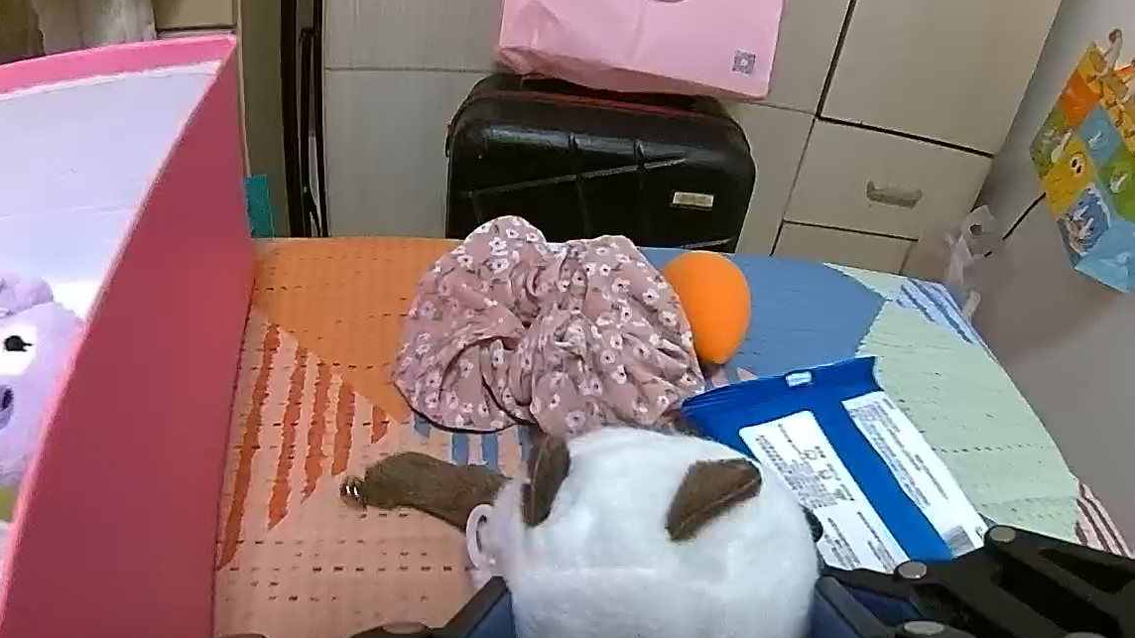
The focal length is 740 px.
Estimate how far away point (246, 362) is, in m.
0.251
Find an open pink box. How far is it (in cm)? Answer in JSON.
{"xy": [123, 444], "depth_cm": 11.9}
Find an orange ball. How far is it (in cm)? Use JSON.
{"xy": [717, 300], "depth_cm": 28.8}
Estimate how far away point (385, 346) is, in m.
0.274
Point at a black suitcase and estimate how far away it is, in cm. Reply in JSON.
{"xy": [599, 166], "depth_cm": 77.5}
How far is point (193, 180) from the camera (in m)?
0.173
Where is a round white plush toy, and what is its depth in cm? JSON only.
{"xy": [649, 592], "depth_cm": 13.4}
